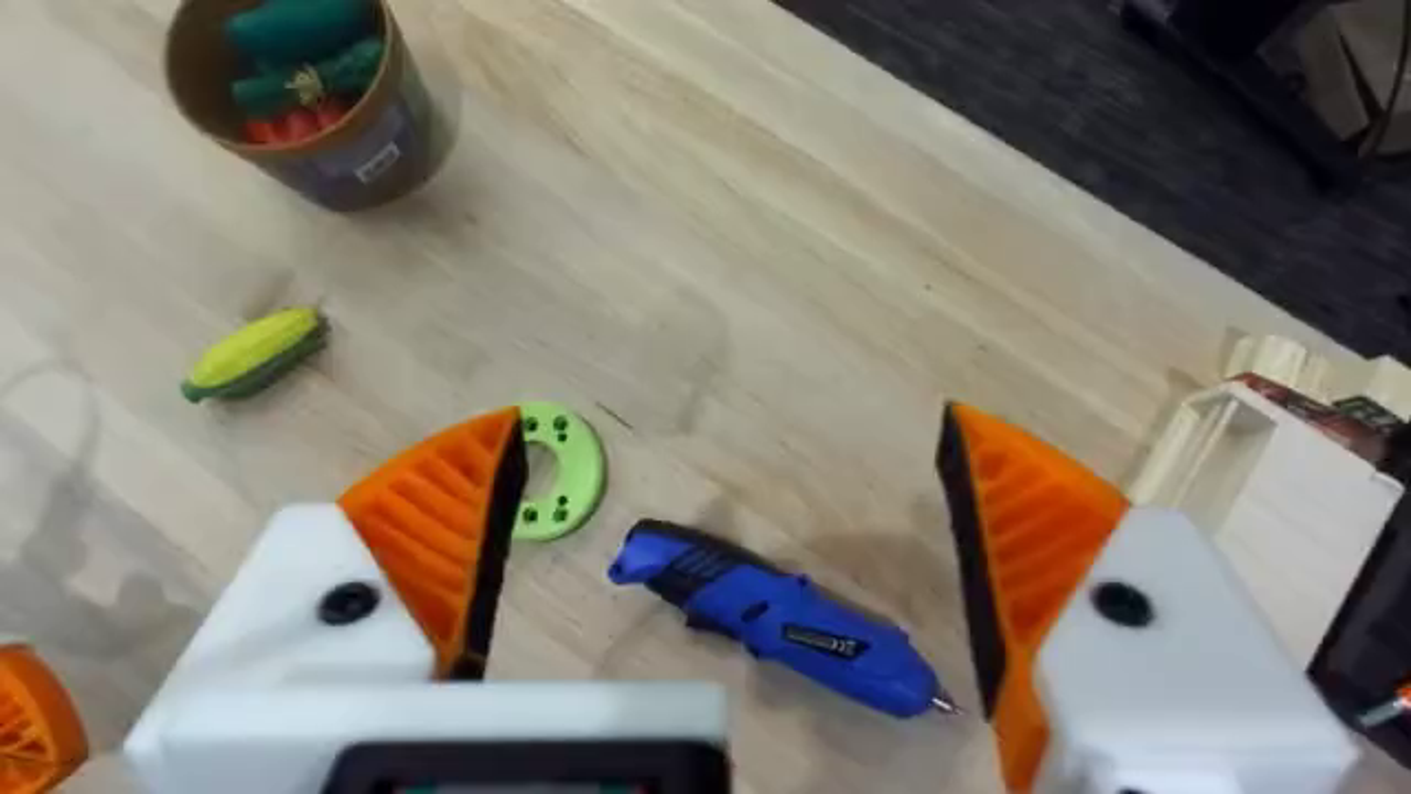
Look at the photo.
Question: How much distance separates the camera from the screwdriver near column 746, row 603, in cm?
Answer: The depth is 47.2 centimeters.

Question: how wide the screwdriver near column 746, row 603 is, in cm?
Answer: Close to 5.0 centimeters.

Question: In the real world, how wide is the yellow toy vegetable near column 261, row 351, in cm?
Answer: Approximately 3.7 centimeters.

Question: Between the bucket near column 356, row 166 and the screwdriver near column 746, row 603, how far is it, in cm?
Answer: 36.9 centimeters

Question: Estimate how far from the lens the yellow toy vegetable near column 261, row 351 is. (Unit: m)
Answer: 0.517 meters from the camera.

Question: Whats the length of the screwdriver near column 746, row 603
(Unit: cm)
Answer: It's about 20.3 centimeters long.

